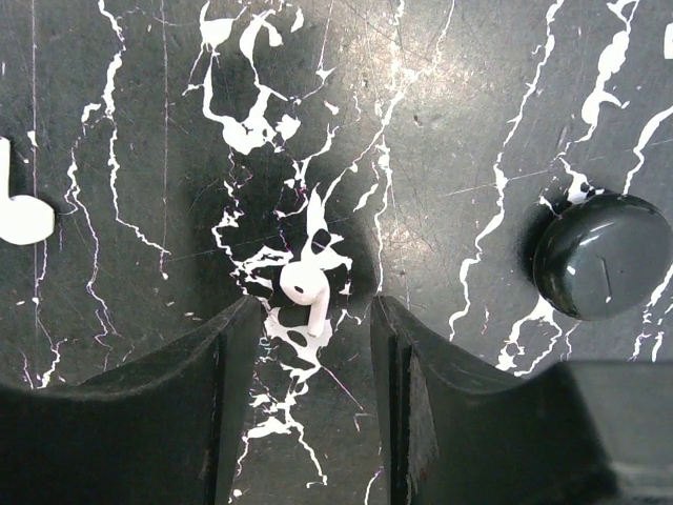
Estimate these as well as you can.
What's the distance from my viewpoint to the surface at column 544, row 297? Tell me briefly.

Depth: 15.9cm.

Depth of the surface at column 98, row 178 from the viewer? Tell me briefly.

Close to 13.4cm.

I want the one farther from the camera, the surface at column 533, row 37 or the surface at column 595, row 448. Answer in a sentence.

The surface at column 533, row 37 is the farther one.

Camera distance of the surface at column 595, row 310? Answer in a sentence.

I'd say 15.3cm.

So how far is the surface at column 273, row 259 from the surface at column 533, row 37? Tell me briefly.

~11.4cm

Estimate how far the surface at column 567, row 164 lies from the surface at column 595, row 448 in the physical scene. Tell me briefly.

14.3cm or so.

